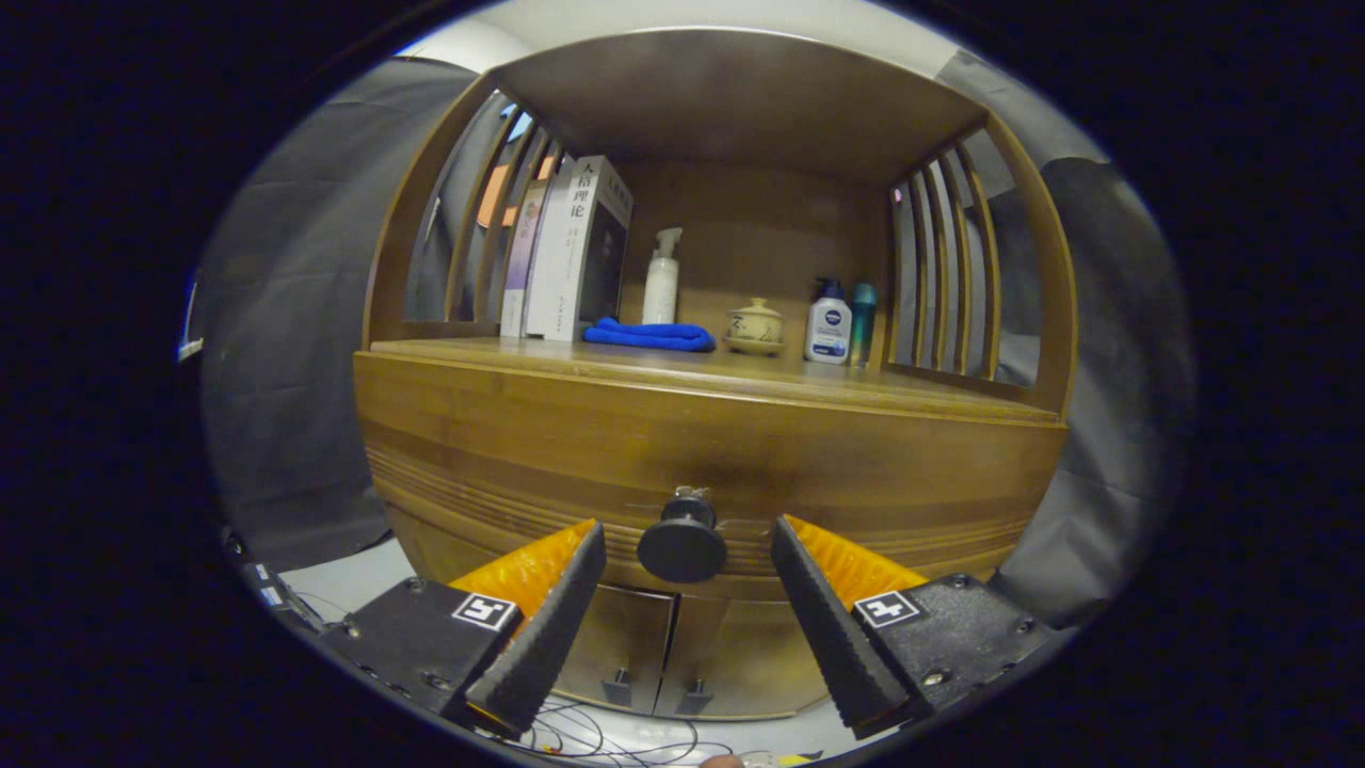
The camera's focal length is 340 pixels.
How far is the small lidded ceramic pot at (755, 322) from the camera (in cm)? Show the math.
Actual span ≈ 9.0 cm
Opposite edges: (728, 322), (783, 329)
Span in the image = √((783 - 728)² + (329 - 322)²) = 55 px
Distance = focal length × actual span / span in the image = 340 × 9.0 / 55 = 55.6 cm
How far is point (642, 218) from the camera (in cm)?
57.5
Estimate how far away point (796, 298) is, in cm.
58.2
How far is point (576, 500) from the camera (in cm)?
16.0
